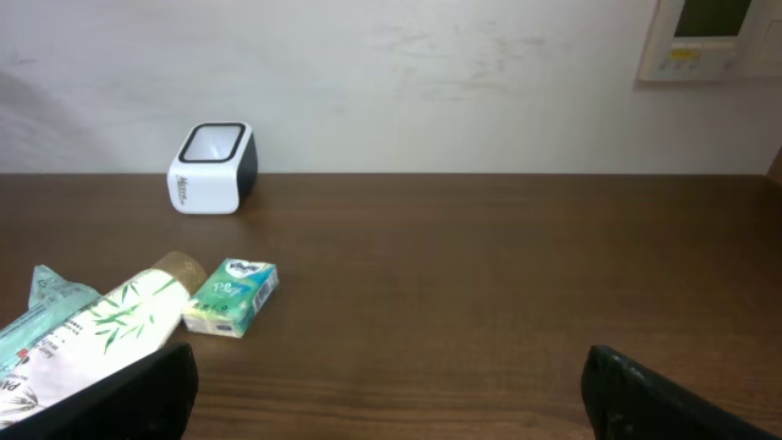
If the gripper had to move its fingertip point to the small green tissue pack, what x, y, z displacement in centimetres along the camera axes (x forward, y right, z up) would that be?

(23.6, -12.9, -3.1)

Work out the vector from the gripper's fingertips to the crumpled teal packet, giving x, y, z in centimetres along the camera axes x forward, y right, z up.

(19.1, -25.3, -3.4)

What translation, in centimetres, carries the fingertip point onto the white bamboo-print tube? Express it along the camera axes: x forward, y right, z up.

(19.6, -20.3, -4.1)

